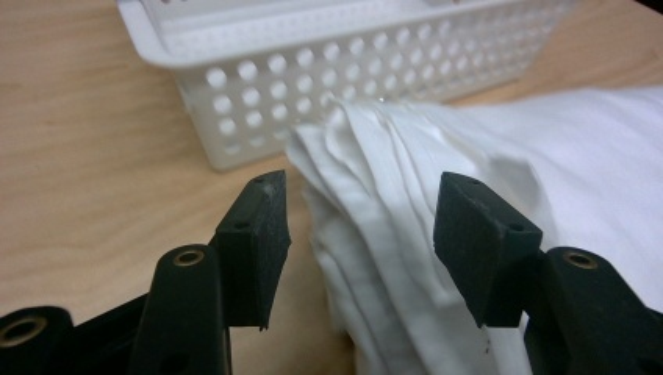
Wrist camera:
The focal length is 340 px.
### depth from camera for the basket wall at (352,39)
18.3 cm.

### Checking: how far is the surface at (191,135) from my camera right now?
22.8 cm.

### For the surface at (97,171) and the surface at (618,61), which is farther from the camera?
The surface at (618,61).

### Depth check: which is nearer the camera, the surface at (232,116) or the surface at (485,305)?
The surface at (485,305).

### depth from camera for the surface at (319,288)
17.0 cm.

